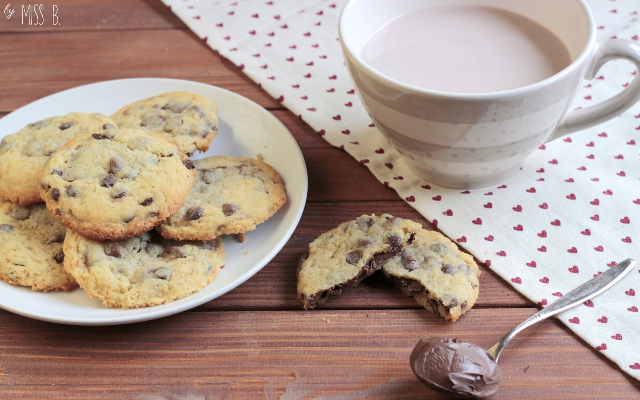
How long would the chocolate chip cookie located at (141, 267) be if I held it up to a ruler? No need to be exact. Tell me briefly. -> That's around 7 centimeters.
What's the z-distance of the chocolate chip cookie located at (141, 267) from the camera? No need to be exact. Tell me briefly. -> Estimated at 42 centimeters.
